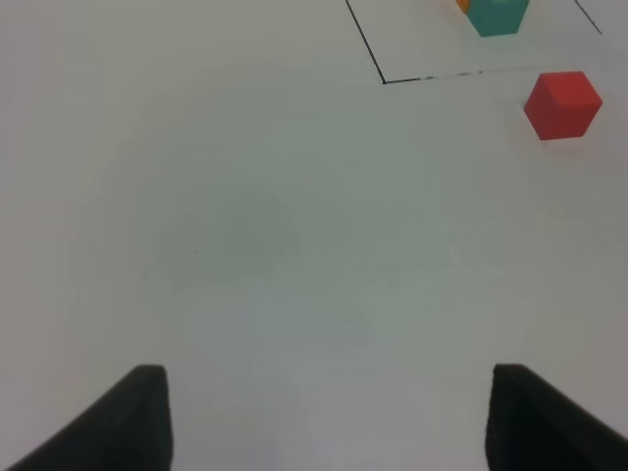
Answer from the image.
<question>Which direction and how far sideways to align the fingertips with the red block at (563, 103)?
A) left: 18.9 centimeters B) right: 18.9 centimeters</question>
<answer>B) right: 18.9 centimeters</answer>
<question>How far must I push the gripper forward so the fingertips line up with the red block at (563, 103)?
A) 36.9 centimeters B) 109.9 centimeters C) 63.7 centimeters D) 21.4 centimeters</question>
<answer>A) 36.9 centimeters</answer>
